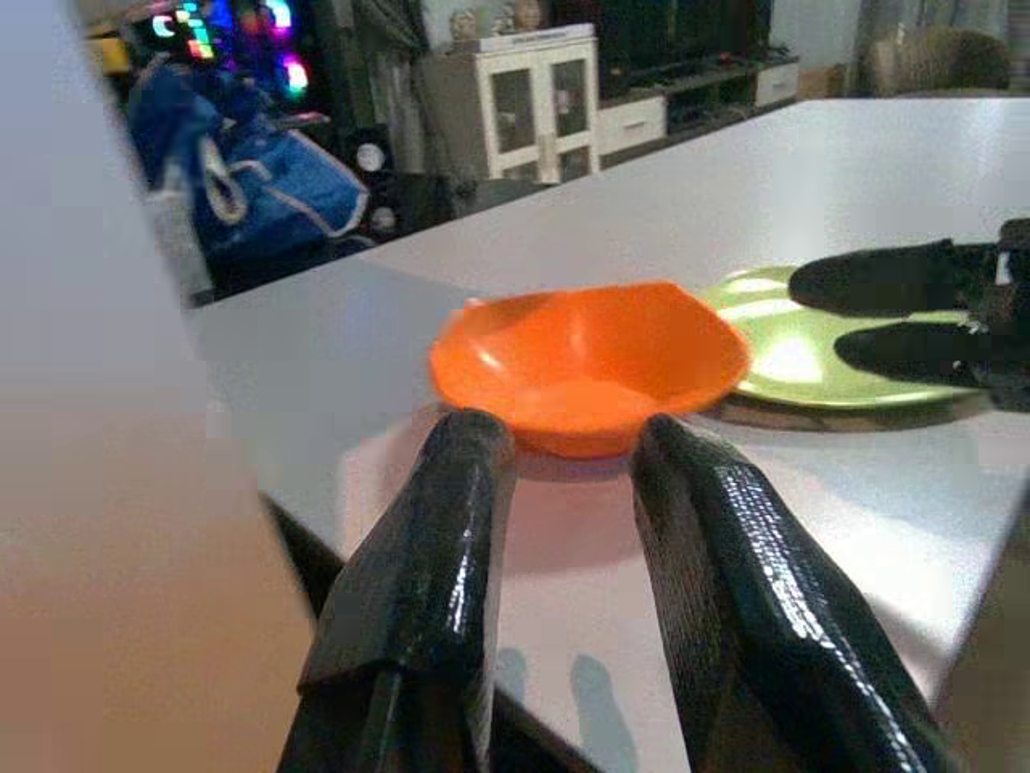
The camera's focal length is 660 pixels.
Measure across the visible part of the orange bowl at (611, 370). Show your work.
True size ≈ 17.4 cm
Opposite edges: (437, 388), (747, 357)
Apparent size = sqrt((747 - 437)^2 + (388 - 357)^2) = 312 px
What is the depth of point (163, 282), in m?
0.17
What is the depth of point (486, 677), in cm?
6.7
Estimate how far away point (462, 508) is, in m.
0.07
